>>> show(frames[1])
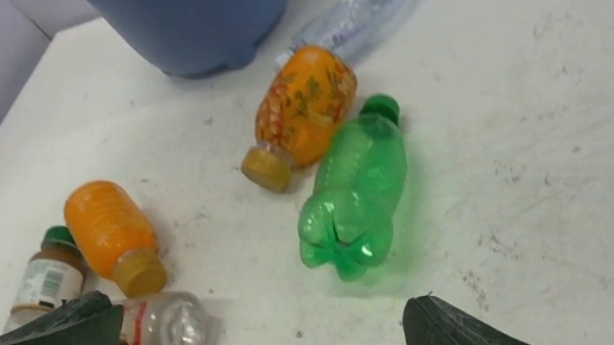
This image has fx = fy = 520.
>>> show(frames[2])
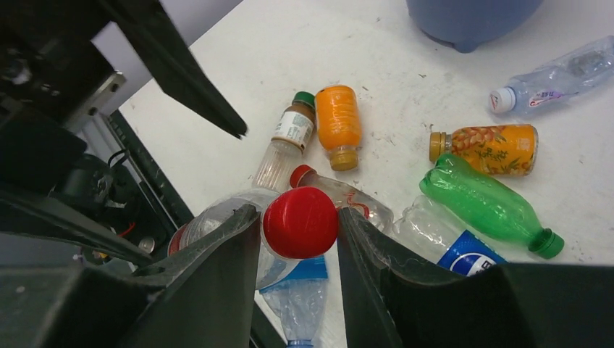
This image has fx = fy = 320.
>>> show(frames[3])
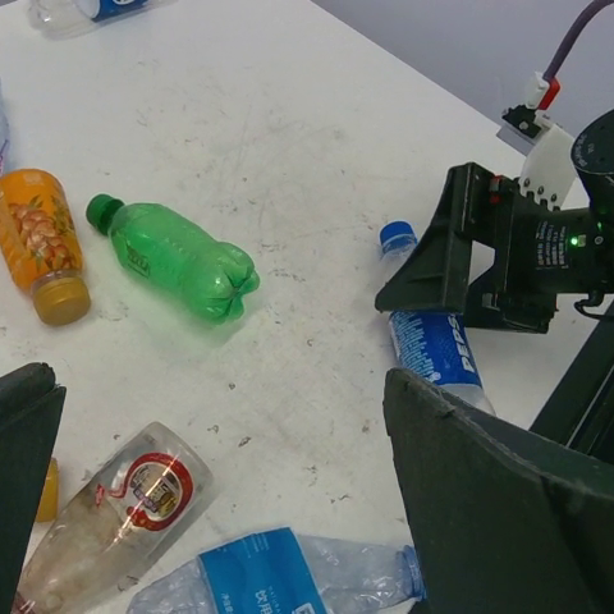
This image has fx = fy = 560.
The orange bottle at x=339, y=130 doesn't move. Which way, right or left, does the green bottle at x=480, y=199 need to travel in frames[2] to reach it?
left

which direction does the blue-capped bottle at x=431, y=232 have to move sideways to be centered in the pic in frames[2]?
left

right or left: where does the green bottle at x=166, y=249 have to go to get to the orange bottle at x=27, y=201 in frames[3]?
left

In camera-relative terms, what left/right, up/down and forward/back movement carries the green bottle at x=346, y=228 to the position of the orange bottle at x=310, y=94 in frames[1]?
1.3 cm to the left, 10.9 cm up, 10.3 cm forward

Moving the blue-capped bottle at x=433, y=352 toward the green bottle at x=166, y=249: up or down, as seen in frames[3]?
up

